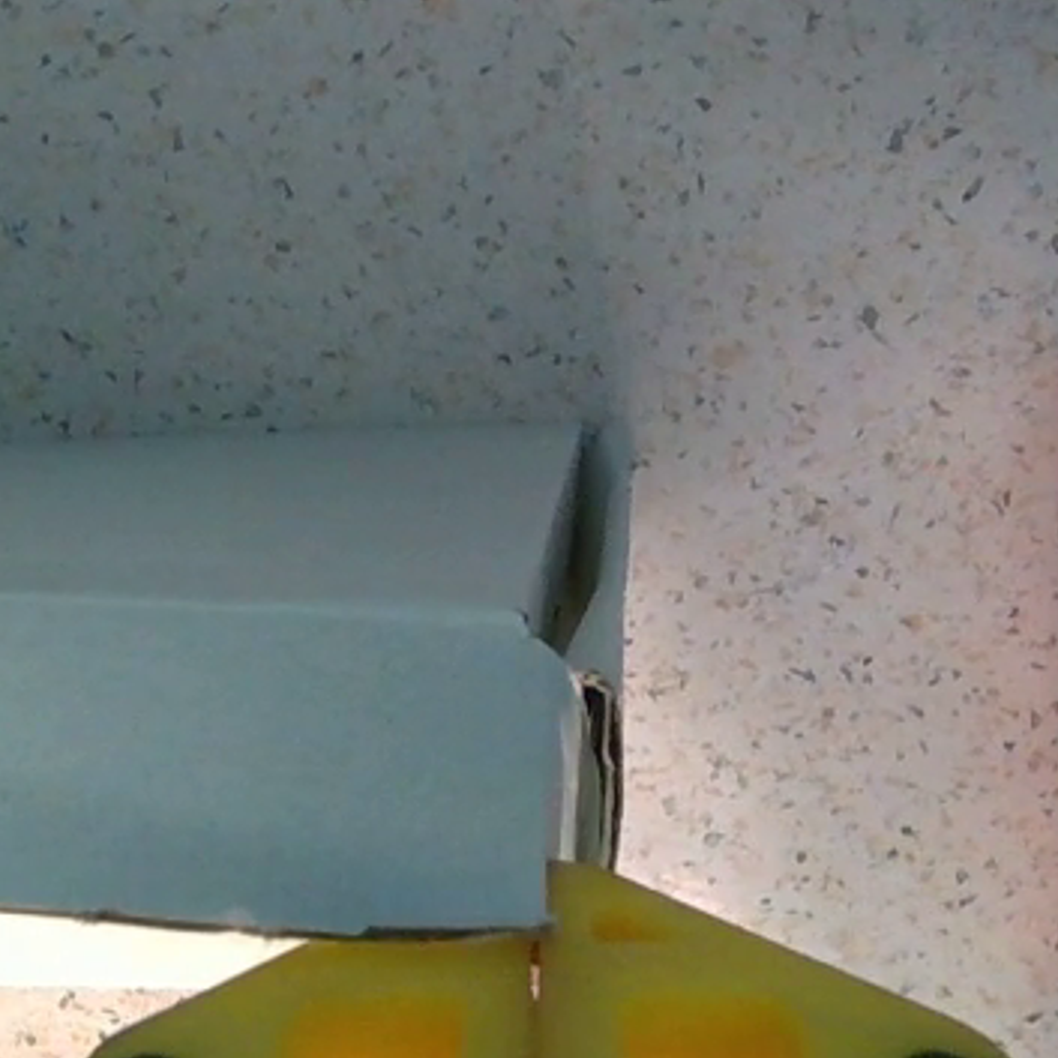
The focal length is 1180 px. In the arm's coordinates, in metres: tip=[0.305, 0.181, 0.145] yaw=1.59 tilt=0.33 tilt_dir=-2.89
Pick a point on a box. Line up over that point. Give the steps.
Box: at (70, 666)
Where the gripper would land: (588, 578)
Offset right in the image ≈ -0.037 m
Offset up in the image ≈ 0.022 m (measured in the arm's xy plane; from this camera angle, the point appears below the landing spot)
Image right, in the arm's axes = (cos(yaw), sin(yaw)) = (cos(1.59), sin(1.59)) = (-0.019, 1.000)
Image up, in the arm's axes = (-sin(yaw), cos(yaw)) = (-1.000, -0.019)
Move = offset right * image right + offset up * image up = -0.037 * (-0.019, 1.000) + 0.022 * (-1.000, -0.019) = (-0.021, -0.037) m
New position = tip + move = (0.305, 0.181) + (-0.021, -0.037) = (0.284, 0.144) m
Distance to move = sqrt((-0.021)^2 + (-0.037)^2) = 0.043 m
Lined up before moving (within 0.02 m)? 0.043 >= 0.02, so no
